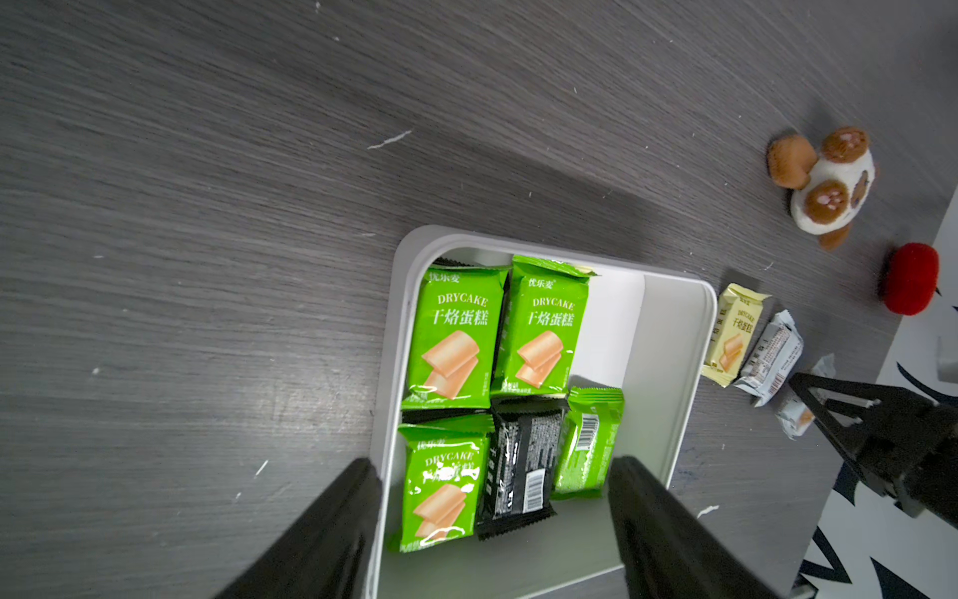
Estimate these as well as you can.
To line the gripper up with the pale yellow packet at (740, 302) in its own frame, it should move 22 cm right and 5 cm down.
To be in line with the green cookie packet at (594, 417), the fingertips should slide 8 cm right.
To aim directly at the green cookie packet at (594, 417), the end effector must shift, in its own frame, down.
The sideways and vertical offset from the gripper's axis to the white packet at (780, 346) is 28 cm right and 10 cm down.
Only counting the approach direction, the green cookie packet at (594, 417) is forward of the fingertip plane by 11 cm.
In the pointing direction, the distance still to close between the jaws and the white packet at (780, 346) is 20 cm.
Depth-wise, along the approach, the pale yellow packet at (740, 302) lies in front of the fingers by 19 cm.
